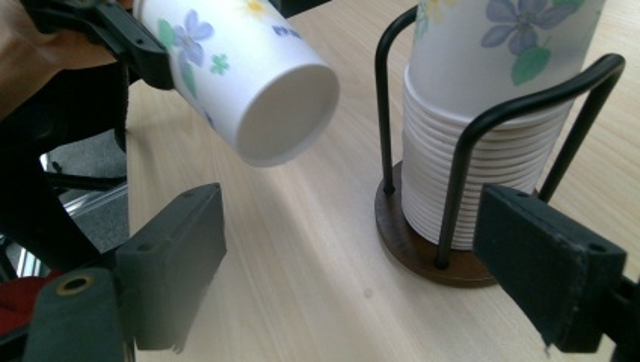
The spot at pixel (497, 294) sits 190 mm from the camera.
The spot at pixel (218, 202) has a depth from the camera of 91 mm.
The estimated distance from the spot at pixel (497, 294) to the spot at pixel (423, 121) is 118 mm.
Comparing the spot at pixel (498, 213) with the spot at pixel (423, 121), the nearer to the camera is the spot at pixel (498, 213).
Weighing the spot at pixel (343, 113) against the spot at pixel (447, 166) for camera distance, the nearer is the spot at pixel (447, 166).
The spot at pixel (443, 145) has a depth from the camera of 145 mm.
